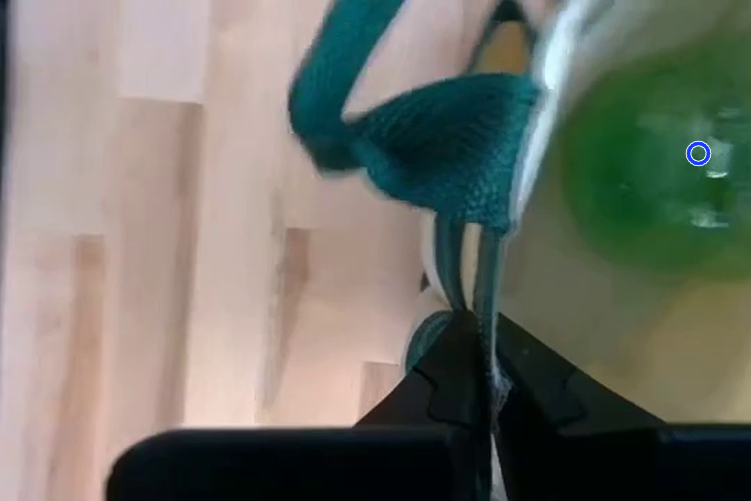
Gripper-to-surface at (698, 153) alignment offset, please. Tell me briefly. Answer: That's 12 cm right and 2 cm up.
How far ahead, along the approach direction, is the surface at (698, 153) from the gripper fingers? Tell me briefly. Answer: Still 13 cm.
